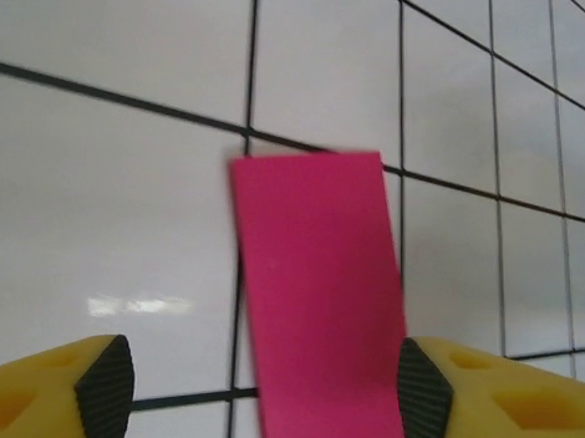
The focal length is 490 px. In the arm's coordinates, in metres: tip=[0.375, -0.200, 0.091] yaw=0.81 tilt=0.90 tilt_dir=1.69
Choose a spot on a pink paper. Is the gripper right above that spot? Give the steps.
Pink paper: pixel (314, 223)
Spot straight below the gripper: (104, 324)
Offset right in the image ≈ 0.090 m
Offset up in the image ≈ 0.037 m
Image right, in the arm's axes = (cos(yaw), sin(yaw)) = (cos(0.81), sin(0.81)) = (0.689, 0.724)
Image up, in the arm's axes = (-sin(yaw), cos(yaw)) = (-0.724, 0.689)
Move = offset right × image right + offset up × image up = 0.090 × (0.689, 0.724) + 0.037 × (-0.724, 0.689) = (0.035, 0.091) m
New position = tip + move = (0.375, -0.200) + (0.035, 0.091) = (0.410, -0.109) m
Distance to move = √(0.035² + 0.091²) = 0.097 m
Lined up (within 0.02 m)? 0.097 ≥ 0.02, so no
